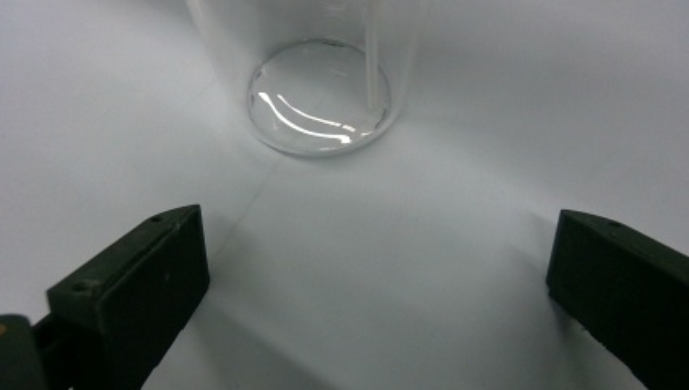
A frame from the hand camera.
### Could you figure out which of the spot at (353, 238) and the spot at (39, 67) is farther away?
the spot at (39, 67)

### Could you figure out which of the spot at (600, 187) and the spot at (595, 20) is farther away?
the spot at (595, 20)

### the depth at the spot at (684, 220)?
approx. 102 millimeters

### Depth to the spot at (265, 96), please.
approx. 118 millimeters

### Check whether the distance from the camera to the spot at (642, 189) exceeds 50 millimeters.
yes

